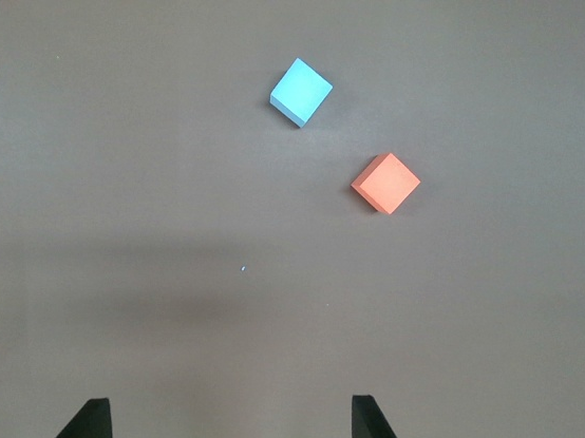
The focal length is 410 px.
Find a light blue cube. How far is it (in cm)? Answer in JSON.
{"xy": [302, 89], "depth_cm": 54.2}
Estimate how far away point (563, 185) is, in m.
0.612
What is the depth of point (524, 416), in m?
0.683
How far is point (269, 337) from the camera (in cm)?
66.4
